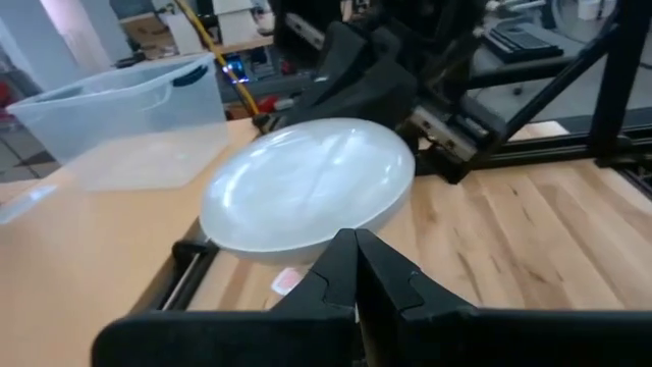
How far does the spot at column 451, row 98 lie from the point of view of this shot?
The depth is 209 mm.
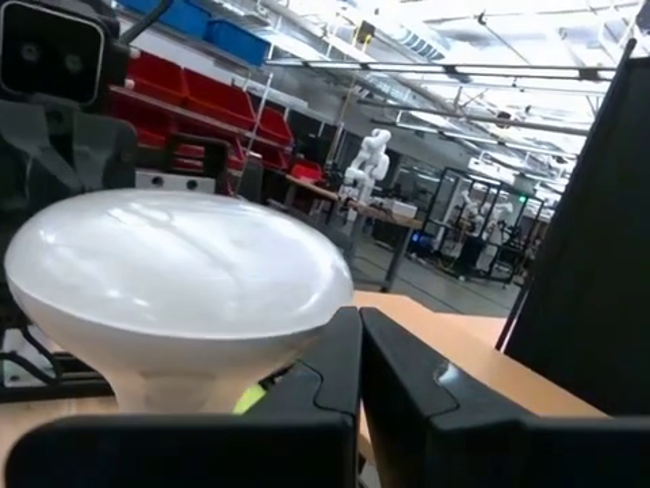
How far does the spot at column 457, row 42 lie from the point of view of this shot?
The depth is 4874 mm.
